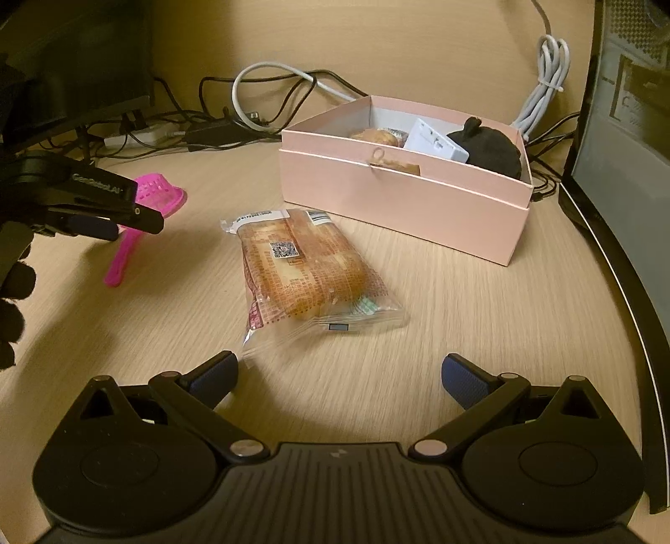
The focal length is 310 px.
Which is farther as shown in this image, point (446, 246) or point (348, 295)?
point (446, 246)

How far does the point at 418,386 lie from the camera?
0.476 feet

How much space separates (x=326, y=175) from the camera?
0.762 ft

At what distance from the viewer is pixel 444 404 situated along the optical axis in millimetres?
137

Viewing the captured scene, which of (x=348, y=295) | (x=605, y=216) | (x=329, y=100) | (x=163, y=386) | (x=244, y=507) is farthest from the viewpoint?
(x=329, y=100)

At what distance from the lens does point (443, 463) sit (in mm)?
55

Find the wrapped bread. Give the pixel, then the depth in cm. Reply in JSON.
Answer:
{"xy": [306, 268], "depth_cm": 15.4}

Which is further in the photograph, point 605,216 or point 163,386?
point 605,216

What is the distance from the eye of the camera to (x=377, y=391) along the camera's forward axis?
14.3 centimetres

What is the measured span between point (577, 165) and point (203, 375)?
0.392 metres

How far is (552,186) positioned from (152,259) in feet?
1.491

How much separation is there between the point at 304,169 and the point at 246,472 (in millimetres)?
230

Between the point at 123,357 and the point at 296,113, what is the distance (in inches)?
15.88

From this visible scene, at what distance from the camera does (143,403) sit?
75mm

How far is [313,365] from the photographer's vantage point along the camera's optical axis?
6.07 inches

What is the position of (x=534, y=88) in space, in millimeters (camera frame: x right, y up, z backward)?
(234, 245, -268)

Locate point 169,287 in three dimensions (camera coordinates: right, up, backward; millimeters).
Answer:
(-120, 2, -193)

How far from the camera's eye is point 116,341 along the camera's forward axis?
15.8 cm
